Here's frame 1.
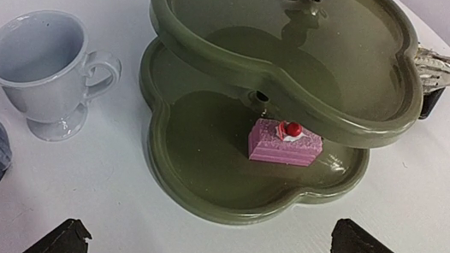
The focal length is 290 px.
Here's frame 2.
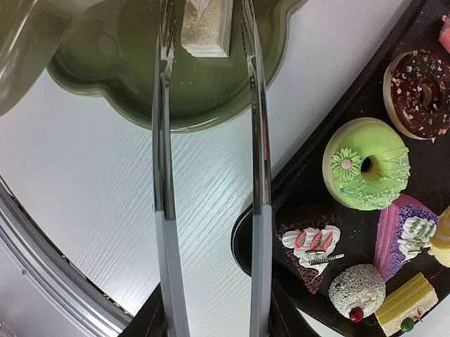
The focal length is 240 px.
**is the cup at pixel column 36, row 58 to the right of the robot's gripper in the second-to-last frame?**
No

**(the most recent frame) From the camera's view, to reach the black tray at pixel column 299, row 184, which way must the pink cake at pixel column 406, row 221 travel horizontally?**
left

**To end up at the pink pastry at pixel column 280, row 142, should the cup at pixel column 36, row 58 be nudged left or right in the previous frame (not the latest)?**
right

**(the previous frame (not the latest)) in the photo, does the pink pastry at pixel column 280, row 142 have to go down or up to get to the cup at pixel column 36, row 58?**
up

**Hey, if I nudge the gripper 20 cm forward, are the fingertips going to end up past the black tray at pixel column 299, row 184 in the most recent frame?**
Yes

